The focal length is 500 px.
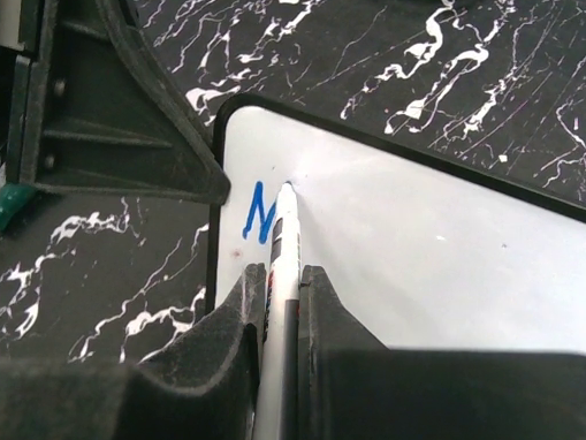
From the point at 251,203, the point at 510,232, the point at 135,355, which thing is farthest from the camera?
the point at 135,355

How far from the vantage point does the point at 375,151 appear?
0.18 meters

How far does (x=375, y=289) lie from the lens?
0.677ft

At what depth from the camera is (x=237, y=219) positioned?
22.7 cm

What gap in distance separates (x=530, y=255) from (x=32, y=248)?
0.38 meters

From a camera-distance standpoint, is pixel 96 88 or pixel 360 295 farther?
pixel 360 295

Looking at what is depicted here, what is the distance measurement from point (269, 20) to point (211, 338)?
430 mm

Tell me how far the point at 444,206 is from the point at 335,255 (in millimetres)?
52

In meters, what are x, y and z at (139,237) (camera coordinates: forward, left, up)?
(0.395, 0.119, -0.014)

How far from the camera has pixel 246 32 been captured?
46.4 centimetres

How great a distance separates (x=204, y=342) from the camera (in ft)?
0.28

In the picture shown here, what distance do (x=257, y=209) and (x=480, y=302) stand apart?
0.326 ft

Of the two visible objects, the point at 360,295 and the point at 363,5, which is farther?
the point at 363,5

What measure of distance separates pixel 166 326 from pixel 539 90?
0.34 m

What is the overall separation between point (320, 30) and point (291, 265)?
0.36m

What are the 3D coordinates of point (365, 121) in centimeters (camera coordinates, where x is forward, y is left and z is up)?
(40.5, -5.9, 8.0)

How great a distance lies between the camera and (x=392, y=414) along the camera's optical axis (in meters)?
0.03

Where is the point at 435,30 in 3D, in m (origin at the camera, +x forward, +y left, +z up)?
(0.432, -0.125, 0.166)

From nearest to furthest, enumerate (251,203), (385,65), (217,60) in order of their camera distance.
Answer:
(251,203) < (385,65) < (217,60)

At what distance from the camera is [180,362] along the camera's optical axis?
7.7 centimetres

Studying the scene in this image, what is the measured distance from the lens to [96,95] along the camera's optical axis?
0.19 m

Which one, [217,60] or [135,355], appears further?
[217,60]

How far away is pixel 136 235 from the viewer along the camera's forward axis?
1.301ft
